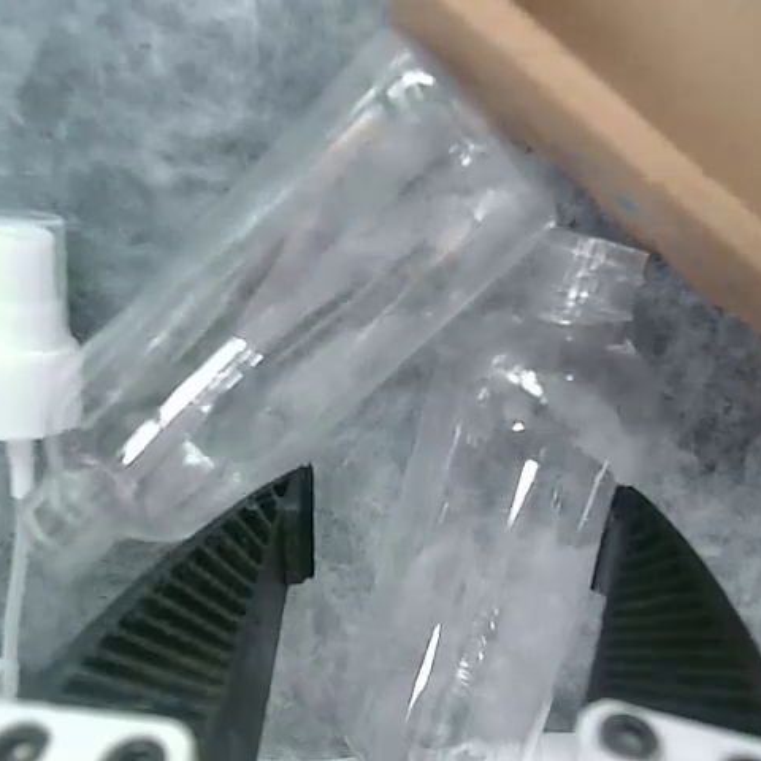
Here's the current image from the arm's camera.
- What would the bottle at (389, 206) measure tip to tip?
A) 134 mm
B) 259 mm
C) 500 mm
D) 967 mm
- A)
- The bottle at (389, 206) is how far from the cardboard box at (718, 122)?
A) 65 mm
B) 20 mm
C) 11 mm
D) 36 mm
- A)
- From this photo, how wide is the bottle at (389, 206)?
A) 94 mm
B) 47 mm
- B)
